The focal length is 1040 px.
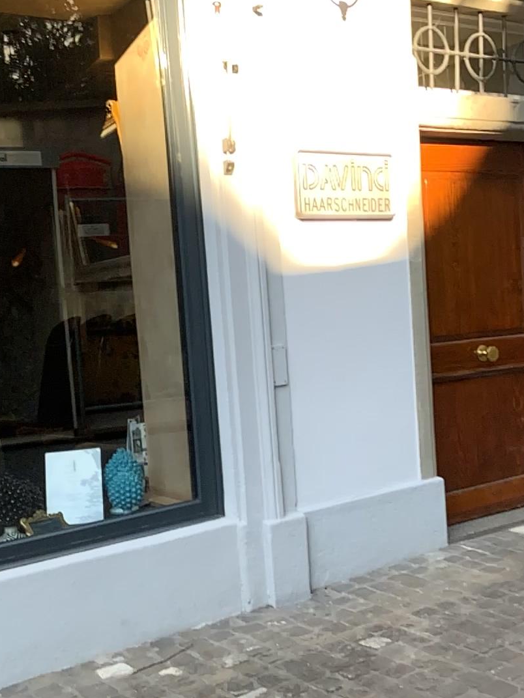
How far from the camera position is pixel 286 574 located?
400cm

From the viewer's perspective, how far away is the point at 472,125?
4570 mm

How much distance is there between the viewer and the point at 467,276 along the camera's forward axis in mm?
4829

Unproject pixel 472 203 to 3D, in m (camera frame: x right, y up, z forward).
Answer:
(0.97, 0.68, 4.78)

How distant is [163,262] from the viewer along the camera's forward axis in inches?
173

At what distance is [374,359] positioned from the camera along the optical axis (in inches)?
168

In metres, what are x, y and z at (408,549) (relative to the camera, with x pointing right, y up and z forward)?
(0.62, -0.85, 4.42)

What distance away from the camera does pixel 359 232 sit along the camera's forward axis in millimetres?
4198

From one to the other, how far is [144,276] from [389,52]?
4.60 feet

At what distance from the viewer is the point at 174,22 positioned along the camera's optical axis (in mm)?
3829

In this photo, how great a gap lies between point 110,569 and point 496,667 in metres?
1.33

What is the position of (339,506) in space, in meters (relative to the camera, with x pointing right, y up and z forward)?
(0.31, -0.62, 4.15)

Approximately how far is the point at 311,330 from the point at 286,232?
1.31 feet

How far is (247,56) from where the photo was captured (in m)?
3.93

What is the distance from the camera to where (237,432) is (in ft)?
13.0
